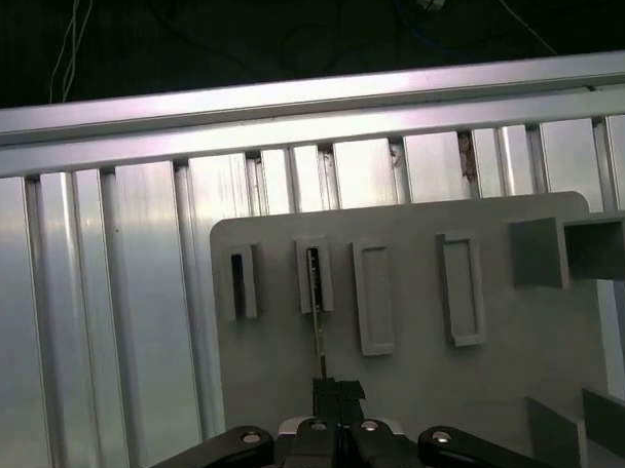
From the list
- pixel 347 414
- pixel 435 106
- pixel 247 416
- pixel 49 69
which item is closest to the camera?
pixel 347 414

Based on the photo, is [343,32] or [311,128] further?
[343,32]

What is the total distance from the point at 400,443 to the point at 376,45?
3.685ft

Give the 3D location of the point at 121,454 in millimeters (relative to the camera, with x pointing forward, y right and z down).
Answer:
(212, -102, 118)

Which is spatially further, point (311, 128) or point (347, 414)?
point (311, 128)

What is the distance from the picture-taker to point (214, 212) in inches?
8.72

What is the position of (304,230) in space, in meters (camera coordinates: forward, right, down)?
(0.215, -0.004, -0.002)

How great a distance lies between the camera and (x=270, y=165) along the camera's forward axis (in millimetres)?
225

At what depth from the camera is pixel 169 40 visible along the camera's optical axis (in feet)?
3.447

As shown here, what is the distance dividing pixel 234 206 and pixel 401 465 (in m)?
0.159

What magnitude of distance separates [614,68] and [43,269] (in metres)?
0.341

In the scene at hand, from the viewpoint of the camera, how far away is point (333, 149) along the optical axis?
0.228 m

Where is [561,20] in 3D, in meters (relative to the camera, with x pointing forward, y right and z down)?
(1.111, 0.679, -0.584)

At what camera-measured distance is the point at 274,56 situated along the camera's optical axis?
105.9 cm

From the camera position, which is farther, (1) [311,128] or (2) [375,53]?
(2) [375,53]

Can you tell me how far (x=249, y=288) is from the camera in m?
0.190

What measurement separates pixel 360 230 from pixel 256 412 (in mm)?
110

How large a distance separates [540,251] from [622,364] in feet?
0.322

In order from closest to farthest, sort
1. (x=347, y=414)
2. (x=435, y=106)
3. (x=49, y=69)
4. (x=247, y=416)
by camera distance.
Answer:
1. (x=347, y=414)
2. (x=247, y=416)
3. (x=435, y=106)
4. (x=49, y=69)

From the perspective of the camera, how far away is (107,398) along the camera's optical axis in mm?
213

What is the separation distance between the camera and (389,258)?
0.216 m

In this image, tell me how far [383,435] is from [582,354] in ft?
0.551

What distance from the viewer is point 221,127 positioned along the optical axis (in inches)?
8.87
